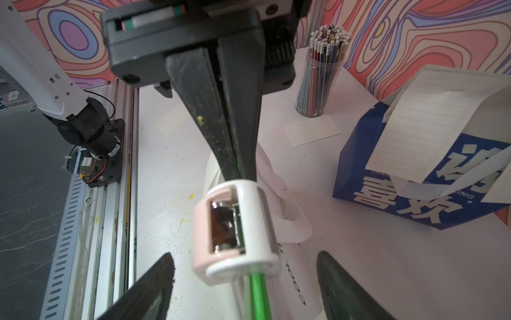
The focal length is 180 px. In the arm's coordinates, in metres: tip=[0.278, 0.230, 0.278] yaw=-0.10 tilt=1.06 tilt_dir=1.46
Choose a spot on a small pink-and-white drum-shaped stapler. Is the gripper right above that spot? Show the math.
Small pink-and-white drum-shaped stapler: at (237, 235)
Spot straight below the gripper: (248, 261)
Gap right in the picture ≈ -0.005 m
Gap up in the picture ≈ 0.007 m
Picture right, in the arm's axes = (cos(yaw), sin(yaw)) = (cos(-0.10), sin(-0.10)) = (0.995, -0.100)
Picture up, in the arm's axes = (-sin(yaw), cos(yaw)) = (0.100, 0.995)
Move = gap right · picture right + gap up · picture up = -0.005 · (0.995, -0.100) + 0.007 · (0.100, 0.995) = (-0.004, 0.007) m
Target = tip + move = (0.278, 0.230) + (-0.004, 0.007) = (0.274, 0.237) m
Distance to move = √((-0.004)² + 0.007²) = 0.008 m
Lined up (within 0.02 m)? 0.008 < 0.02, so yes
